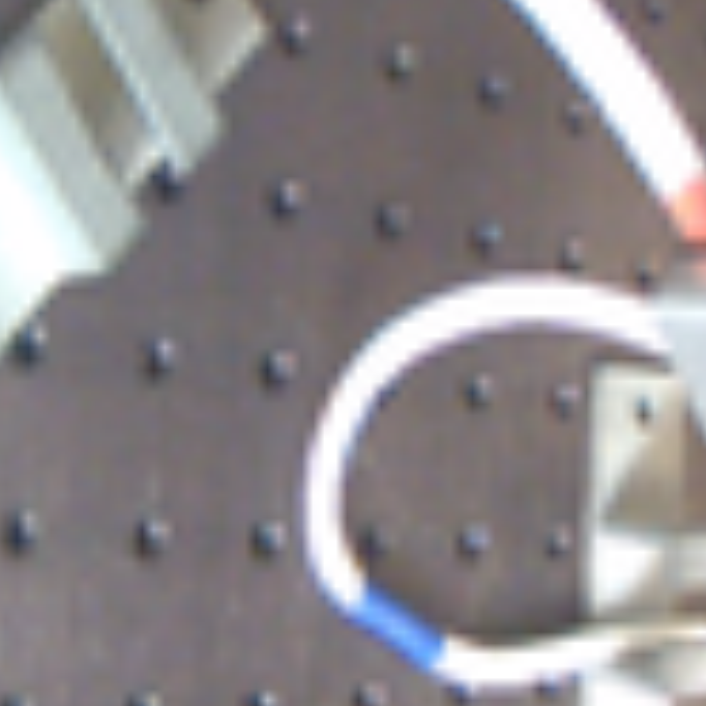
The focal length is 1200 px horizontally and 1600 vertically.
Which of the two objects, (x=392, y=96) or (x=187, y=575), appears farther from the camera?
(x=392, y=96)

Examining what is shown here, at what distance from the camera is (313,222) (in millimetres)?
236

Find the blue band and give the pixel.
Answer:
(404,631)

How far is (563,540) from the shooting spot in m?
0.27

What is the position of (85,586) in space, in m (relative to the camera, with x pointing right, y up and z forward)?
(-0.049, -0.032, 0.212)

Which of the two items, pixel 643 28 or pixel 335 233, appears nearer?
pixel 335 233

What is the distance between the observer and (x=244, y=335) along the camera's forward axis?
0.23 metres

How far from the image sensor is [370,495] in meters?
0.24

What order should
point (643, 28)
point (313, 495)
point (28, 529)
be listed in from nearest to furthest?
point (28, 529)
point (313, 495)
point (643, 28)

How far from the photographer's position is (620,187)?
28.1cm

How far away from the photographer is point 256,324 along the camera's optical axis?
230 mm

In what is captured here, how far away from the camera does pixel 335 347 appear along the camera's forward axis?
0.24m

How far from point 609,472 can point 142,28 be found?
143 mm

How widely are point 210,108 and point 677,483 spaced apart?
15.1 cm

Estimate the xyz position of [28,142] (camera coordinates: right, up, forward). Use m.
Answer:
(-0.050, 0.024, 0.179)

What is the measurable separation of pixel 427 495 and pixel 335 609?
28mm

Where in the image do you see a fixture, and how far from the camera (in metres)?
(654, 609), 0.284 metres

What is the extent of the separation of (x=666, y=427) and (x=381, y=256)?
0.09m

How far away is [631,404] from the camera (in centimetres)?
27.9
